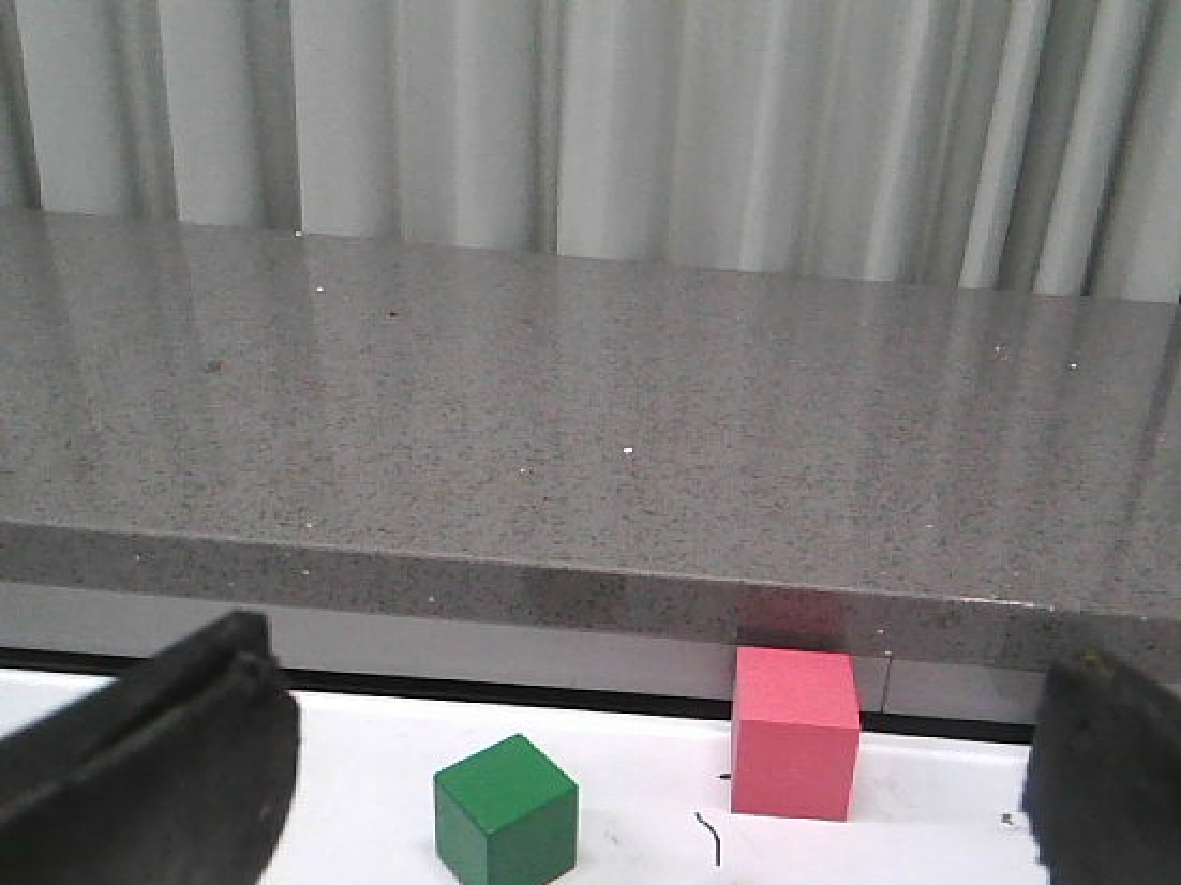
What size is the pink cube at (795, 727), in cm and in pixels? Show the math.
Physical size ≈ 8.1 cm
Opposite edges: (789, 814), (801, 652)
Size in the image = √((801 - 789)² + (814 - 652)²) = 162 px
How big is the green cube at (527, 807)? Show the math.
Physical size ≈ 7.1 cm
Opposite edges: (442, 857), (574, 780)
Size in the image = √((574 - 442)² + (857 - 780)²) = 153 px
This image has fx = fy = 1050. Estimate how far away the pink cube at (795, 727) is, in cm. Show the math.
Depth = focal length · physical size / size in the image = 1050 · 8.1 / 162 = 52.5 cm
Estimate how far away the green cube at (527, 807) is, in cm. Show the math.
Depth = focal length · physical size / size in the image = 1050 · 7.1 / 153 = 48.7 cm
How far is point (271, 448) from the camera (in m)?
0.66
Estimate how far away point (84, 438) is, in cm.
65.8
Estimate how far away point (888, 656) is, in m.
0.57
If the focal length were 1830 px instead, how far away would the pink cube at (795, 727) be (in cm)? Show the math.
Depth = focal length · physical size / size in the image = 1830 · 8.1 / 162 = 91.5 cm
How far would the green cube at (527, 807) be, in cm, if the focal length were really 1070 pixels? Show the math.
Depth = focal length · physical size / size in the image = 1070 · 7.1 / 153 = 49.7 cm
